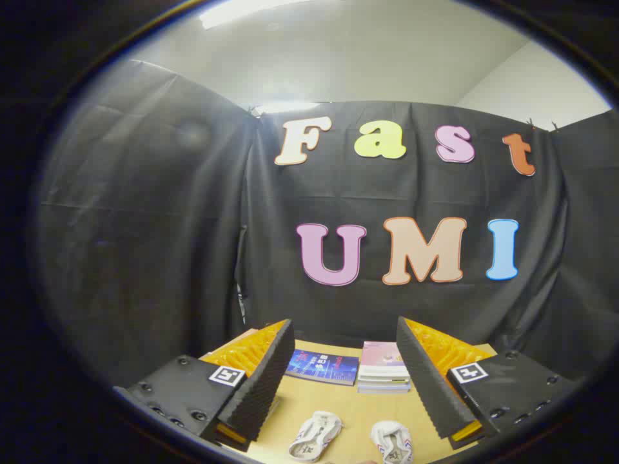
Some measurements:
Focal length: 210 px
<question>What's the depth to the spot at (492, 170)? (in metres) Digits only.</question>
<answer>0.675</answer>
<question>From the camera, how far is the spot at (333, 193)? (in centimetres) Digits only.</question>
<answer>94.4</answer>
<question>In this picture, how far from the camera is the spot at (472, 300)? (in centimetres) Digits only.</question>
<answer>66.7</answer>
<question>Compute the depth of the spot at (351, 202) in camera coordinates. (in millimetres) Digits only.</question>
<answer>910</answer>
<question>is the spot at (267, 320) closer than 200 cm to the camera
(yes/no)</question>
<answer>yes</answer>
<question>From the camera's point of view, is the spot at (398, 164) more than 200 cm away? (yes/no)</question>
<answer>no</answer>
